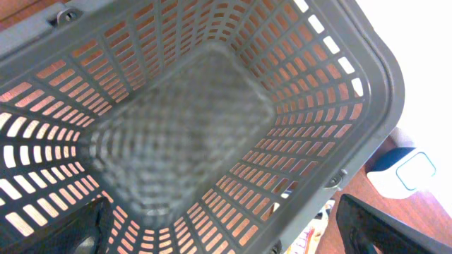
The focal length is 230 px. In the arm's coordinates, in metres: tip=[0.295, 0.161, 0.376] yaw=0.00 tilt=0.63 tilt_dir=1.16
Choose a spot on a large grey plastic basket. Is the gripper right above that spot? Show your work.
Large grey plastic basket: at (192, 106)
Spot straight below the gripper: (173, 165)
Gap right in the picture ≈ 0.034 m
Gap up in the picture ≈ 0.115 m
Picture right, in the arm's axes = (cos(yaw), sin(yaw)) = (cos(0.00), sin(0.00)) = (1.000, 0.000)
Picture up, in the arm's axes = (-sin(yaw), cos(yaw)) = (0.000, 1.000)
Move = gap right · picture right + gap up · picture up = 0.034 · (1.000, 0.000) + 0.115 · (0.000, 1.000) = (0.034, 0.115) m
Target = tip + move = (0.295, 0.161) + (0.034, 0.115) = (0.329, 0.276) m
Distance to move = √(0.034² + 0.115²) = 0.120 m
Lined up (within 0.02 m)? 0.120 ≥ 0.02, so no
